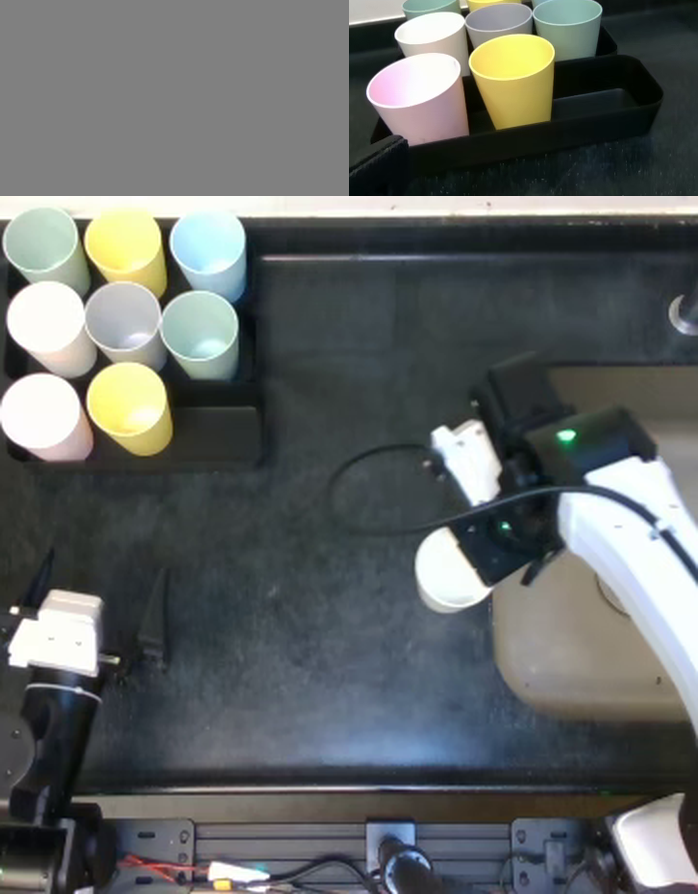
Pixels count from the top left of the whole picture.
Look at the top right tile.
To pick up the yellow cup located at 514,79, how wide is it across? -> 7 cm
